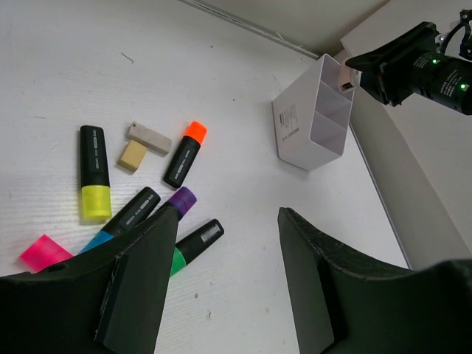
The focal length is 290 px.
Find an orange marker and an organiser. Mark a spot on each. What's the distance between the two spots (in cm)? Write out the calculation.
Orange marker: at (185, 154), depth ≈ 37.5 cm
Organiser: at (313, 122), depth ≈ 49.2 cm
Offset in the image plane ≈ 20.8 cm
Depth offset = 49.2 - 37.5 = 11.7 cm
Straight-line distance = √(offset in the image plane² + depth offset²) = √(20.8² + 11.7²) = 23.9 cm
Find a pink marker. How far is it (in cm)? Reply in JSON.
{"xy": [40, 250], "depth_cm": 24.0}
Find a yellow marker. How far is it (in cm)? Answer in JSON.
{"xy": [94, 173], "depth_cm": 29.1}
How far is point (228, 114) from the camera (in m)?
0.480
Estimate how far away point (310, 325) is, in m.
0.085
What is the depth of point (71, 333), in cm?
6.0
